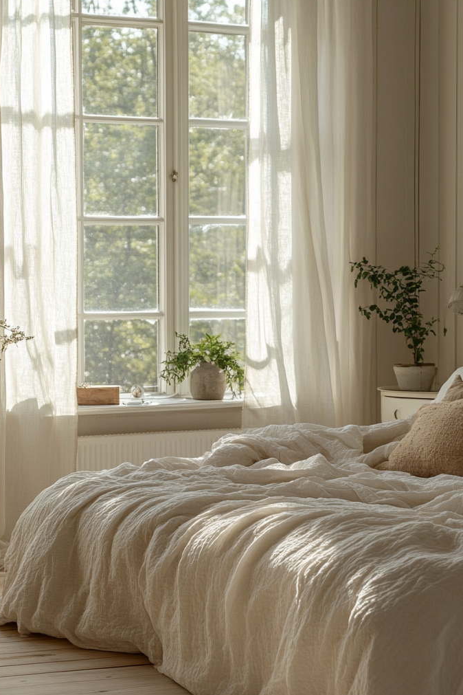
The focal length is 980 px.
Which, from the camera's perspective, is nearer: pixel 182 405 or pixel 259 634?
pixel 259 634

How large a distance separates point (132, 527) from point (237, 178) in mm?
2652

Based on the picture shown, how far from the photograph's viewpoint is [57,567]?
2.89 metres

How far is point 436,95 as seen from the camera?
4911mm

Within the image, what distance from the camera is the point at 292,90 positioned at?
4.68m

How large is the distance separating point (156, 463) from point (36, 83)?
193cm

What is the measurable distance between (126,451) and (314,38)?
84.7 inches

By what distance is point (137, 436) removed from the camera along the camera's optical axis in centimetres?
456

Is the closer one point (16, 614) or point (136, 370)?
point (16, 614)

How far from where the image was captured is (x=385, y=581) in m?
2.02

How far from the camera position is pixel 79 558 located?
2893 millimetres

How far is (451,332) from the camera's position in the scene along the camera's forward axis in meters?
4.85

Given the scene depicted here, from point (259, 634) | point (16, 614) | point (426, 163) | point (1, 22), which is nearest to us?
point (259, 634)

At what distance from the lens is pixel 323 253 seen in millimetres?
4690

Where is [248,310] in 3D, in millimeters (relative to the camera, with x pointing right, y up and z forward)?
(79, 175, 4649)

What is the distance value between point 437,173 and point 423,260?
45cm

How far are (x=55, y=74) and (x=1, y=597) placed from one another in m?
2.27

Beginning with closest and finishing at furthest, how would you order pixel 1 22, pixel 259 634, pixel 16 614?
pixel 259 634 → pixel 16 614 → pixel 1 22

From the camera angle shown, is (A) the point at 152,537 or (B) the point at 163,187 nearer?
(A) the point at 152,537

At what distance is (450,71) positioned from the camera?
189 inches

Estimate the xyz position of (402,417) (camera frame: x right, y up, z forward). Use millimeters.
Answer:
(774, -318, 4471)

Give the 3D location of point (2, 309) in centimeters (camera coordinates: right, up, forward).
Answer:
(-98, 16, 420)

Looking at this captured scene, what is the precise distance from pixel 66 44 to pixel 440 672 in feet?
10.7
